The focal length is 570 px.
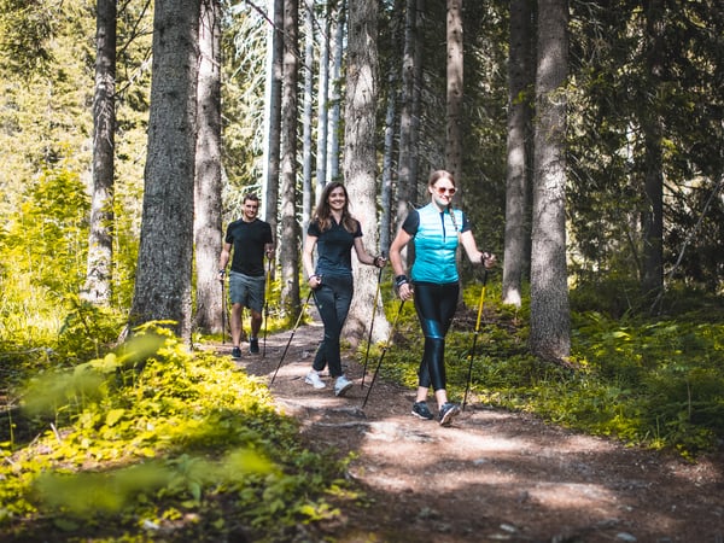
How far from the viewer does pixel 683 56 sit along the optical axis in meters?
13.4

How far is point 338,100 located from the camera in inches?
752

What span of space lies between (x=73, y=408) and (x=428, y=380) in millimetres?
3382

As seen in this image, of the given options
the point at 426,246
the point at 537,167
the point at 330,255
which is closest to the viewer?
the point at 426,246

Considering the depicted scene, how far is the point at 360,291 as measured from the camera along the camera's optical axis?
961 centimetres

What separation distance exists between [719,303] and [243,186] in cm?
2254

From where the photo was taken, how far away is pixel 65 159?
379 inches

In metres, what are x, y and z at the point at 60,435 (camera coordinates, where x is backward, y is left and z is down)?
(-4.48, 2.36, 1.28)

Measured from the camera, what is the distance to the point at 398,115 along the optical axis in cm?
2152

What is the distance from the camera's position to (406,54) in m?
16.6

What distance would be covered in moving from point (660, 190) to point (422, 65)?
8578mm

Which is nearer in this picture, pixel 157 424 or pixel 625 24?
pixel 157 424

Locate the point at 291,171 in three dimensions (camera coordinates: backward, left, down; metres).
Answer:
(-16.20, 2.00, -2.82)

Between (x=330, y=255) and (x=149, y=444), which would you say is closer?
(x=149, y=444)

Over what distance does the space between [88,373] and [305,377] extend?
11.0 feet

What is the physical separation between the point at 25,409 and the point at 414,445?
309 centimetres

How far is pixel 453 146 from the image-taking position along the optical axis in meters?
13.7

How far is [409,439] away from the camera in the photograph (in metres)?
5.17

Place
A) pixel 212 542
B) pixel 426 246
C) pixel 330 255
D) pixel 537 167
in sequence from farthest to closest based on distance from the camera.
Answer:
pixel 537 167 > pixel 330 255 > pixel 426 246 > pixel 212 542

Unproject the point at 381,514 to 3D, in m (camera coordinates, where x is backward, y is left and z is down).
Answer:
(-3.47, -0.12, 1.48)

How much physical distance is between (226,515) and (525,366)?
617 cm

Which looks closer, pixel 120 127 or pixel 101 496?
pixel 101 496

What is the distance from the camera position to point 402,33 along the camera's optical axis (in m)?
18.4
